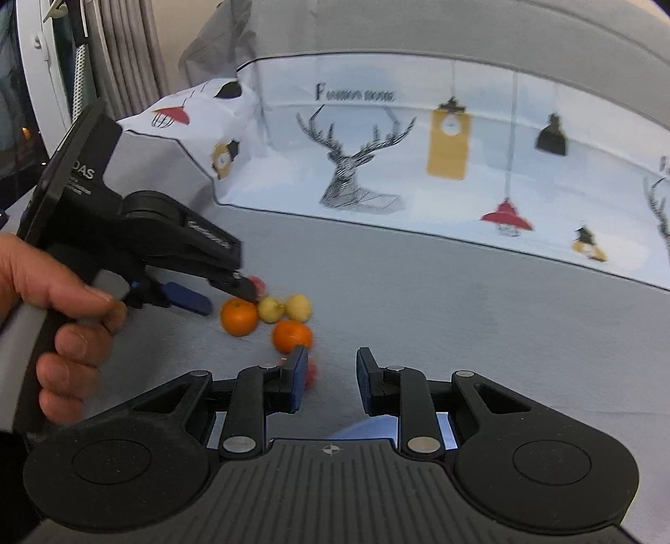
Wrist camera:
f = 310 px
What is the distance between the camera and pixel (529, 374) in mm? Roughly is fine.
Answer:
238 millimeters
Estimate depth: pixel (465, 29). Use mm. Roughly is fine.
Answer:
323 millimeters
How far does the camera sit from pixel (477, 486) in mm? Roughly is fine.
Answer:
43 millimeters
